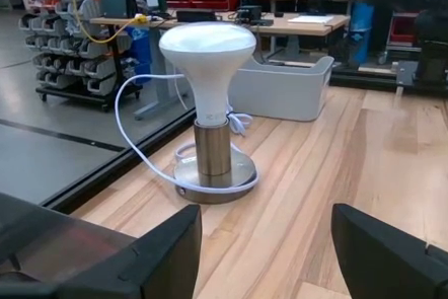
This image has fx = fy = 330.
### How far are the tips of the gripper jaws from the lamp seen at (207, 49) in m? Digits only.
0.223

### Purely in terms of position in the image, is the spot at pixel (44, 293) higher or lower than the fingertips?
lower

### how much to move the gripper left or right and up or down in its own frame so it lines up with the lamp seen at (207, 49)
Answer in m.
left 0.040, then up 0.052

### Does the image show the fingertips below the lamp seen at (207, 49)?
yes

